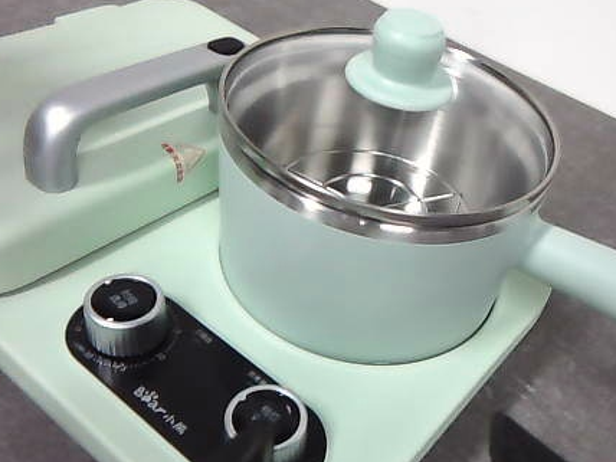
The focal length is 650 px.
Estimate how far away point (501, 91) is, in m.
0.329
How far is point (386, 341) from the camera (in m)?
0.298
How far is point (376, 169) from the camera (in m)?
0.362
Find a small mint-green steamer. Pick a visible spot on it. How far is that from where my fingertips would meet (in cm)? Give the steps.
Where the fingertips would meet: at (384, 437), depth ≈ 12.3 cm
Small mint-green steamer: at (389, 167), depth ≈ 36.2 cm
Forward = object depth - fingertip depth = 36.2 - 12.3 = 23.9 cm
Right of the fingertips ≈ 0.4 cm
Down from the fingertips ≈ -9.3 cm
Total distance = √(forward² + right² + down²) = √(23.9² + 0.4² + (-9.3)²) = 25.6 cm
